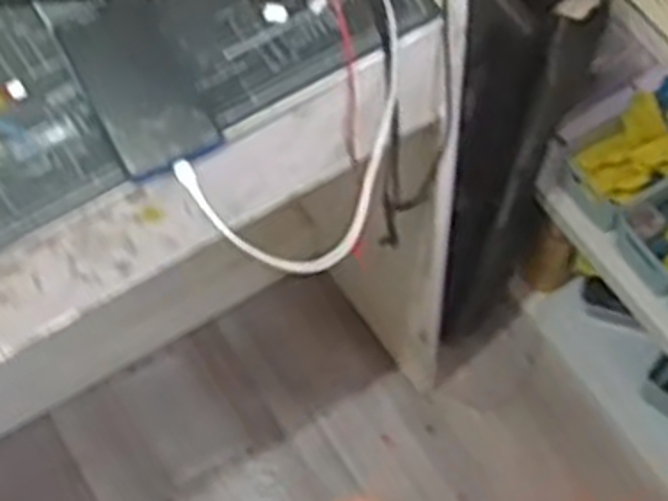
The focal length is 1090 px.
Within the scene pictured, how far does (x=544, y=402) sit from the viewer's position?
4.871 feet

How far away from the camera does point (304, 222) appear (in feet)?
5.03

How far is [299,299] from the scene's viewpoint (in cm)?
159.1

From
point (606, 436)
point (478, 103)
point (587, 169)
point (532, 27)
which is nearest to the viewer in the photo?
point (532, 27)

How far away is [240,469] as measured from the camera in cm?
144.7

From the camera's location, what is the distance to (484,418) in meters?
1.47

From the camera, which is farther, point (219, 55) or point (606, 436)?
point (606, 436)

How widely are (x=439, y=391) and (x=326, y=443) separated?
17.0 cm

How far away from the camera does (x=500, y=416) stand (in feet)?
4.81

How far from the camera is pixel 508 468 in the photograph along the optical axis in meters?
1.42

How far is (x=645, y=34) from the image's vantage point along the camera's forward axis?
3.482ft

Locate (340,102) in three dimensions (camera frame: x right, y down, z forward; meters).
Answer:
(0.005, -0.116, 0.863)

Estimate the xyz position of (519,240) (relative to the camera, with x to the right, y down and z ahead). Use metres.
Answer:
(0.251, -0.013, 1.469)

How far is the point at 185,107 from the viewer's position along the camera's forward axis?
80.6 cm

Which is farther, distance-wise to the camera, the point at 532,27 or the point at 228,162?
the point at 532,27

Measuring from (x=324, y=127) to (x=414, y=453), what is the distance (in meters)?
0.70

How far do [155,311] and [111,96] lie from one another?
0.76 metres

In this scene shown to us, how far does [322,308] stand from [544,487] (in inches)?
16.28

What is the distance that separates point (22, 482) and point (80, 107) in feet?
2.62

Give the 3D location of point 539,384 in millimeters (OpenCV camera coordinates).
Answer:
(284, 186, 1496)

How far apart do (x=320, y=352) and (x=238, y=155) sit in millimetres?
731

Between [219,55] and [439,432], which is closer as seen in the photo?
[219,55]

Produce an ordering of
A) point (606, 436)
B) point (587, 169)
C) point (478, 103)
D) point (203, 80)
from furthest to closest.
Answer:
1. point (606, 436)
2. point (587, 169)
3. point (478, 103)
4. point (203, 80)
